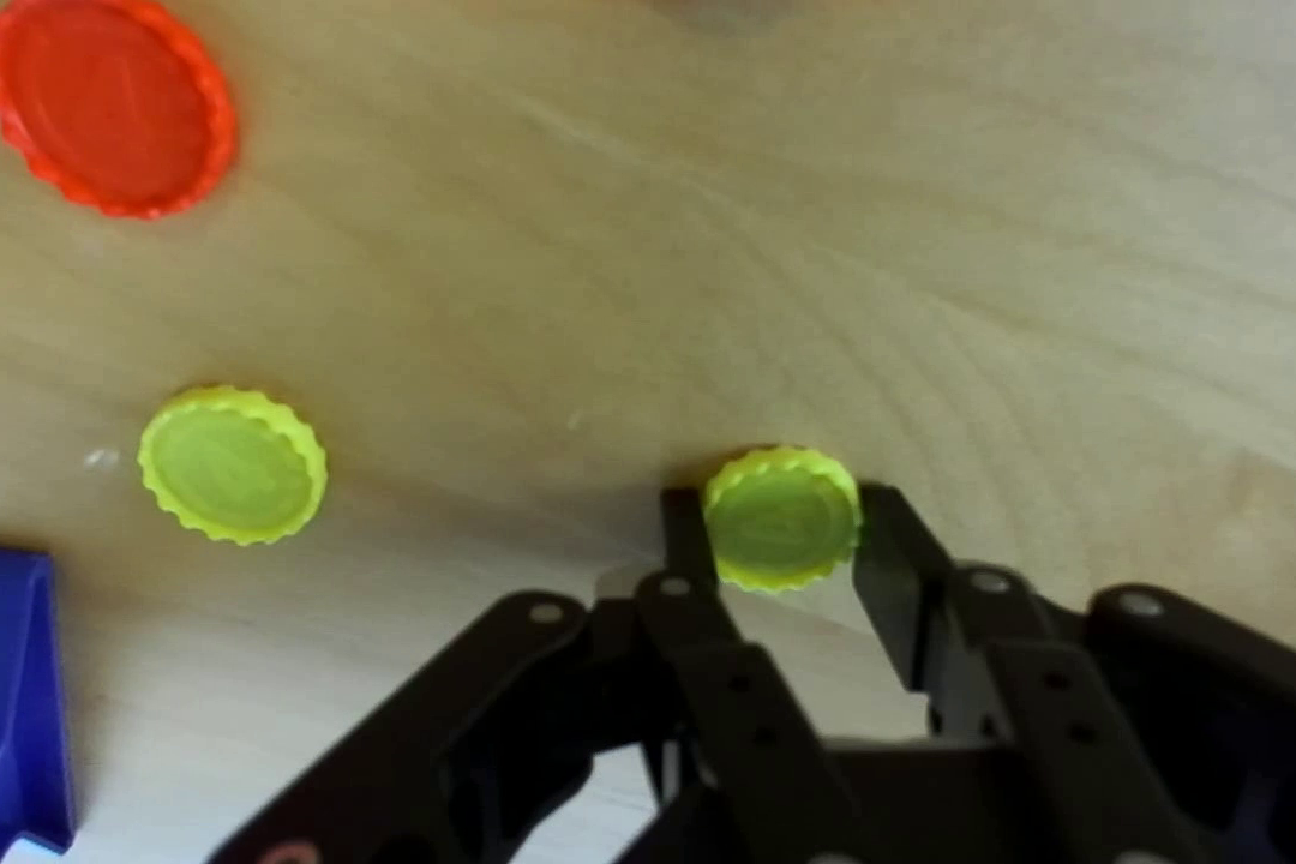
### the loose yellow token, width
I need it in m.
0.033 metres

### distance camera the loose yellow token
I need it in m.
0.159 metres

